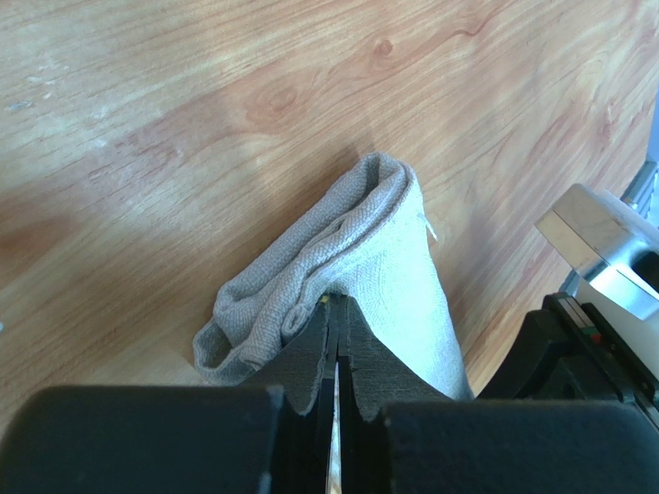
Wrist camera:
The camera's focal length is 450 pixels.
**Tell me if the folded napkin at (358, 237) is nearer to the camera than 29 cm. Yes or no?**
Yes

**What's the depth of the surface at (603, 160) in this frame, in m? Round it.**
0.37 m

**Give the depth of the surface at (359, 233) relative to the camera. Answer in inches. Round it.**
5 in

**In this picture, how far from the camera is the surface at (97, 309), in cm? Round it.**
11 cm

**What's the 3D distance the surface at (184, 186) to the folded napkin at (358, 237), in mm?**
53 mm

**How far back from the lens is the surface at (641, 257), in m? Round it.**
0.14 m

